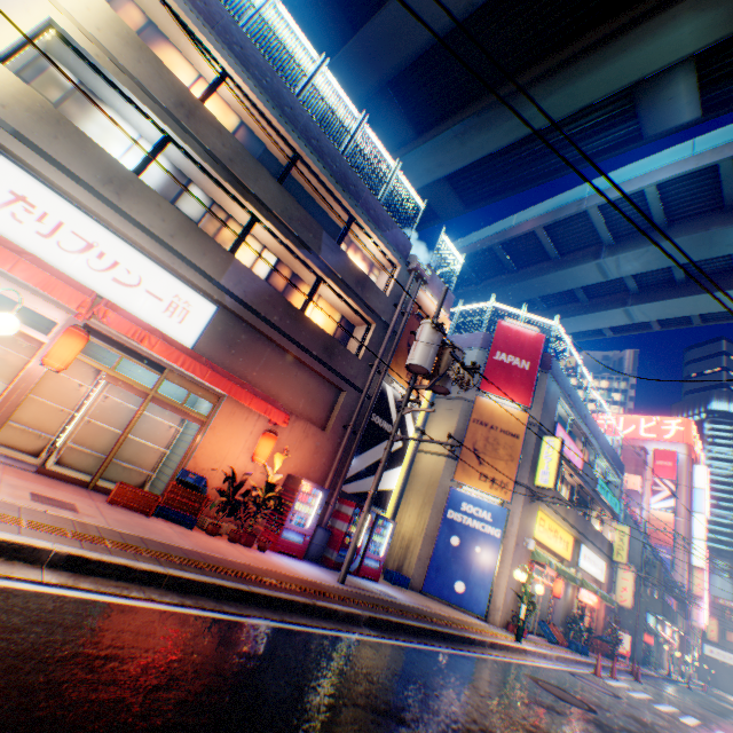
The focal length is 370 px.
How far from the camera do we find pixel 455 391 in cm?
1884

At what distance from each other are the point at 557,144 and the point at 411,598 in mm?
25950

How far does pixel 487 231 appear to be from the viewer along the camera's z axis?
3086cm

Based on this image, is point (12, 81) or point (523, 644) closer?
point (12, 81)

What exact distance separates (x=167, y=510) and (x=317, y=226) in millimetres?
9510

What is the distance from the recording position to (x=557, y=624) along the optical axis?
63.6 feet

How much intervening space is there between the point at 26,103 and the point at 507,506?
19753 millimetres

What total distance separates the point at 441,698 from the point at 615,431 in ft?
223

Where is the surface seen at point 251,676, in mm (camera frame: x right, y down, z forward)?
(-1152, 3101, 3668)

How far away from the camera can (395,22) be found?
1888 cm

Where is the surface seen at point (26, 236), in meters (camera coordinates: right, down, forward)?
(-7.08, -2.71, 7.64)

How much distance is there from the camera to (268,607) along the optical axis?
589 centimetres

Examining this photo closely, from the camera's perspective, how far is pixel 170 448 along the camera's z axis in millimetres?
10914

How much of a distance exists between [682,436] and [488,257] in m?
47.1

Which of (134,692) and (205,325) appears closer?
(134,692)

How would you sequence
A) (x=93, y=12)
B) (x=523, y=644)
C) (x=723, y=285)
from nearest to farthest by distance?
(x=93, y=12) < (x=523, y=644) < (x=723, y=285)

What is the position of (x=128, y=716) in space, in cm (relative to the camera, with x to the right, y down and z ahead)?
(-162, 239, 250)

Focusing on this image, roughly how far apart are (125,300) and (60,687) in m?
8.22

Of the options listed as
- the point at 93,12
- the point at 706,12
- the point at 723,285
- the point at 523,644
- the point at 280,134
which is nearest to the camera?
the point at 93,12

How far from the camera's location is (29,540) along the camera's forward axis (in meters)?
4.10

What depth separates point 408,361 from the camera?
435 inches

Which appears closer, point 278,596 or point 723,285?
point 278,596

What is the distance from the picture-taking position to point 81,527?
5.30m
